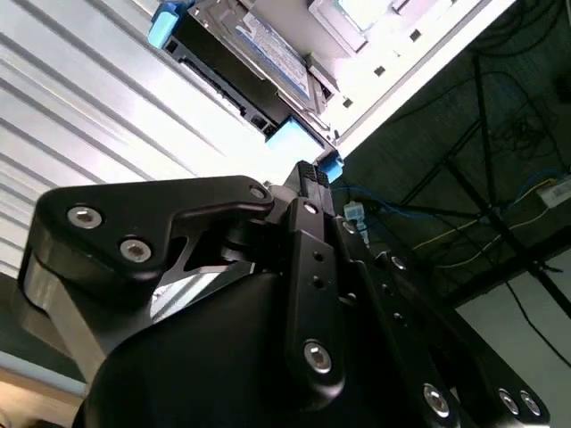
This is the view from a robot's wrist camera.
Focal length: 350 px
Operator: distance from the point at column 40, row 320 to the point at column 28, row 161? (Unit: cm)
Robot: They're about 37.2 cm apart.
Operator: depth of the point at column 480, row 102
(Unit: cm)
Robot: About 110.9 cm from the camera.
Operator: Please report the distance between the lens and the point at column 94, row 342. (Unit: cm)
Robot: Looks like 6.4 cm.
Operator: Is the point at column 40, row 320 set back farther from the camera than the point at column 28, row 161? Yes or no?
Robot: no
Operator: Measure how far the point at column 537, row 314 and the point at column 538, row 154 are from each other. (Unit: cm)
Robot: ~60.0 cm
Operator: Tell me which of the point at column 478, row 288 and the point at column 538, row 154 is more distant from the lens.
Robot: The point at column 478, row 288 is more distant.
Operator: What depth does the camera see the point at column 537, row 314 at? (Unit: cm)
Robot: 132.0 cm, roughly.
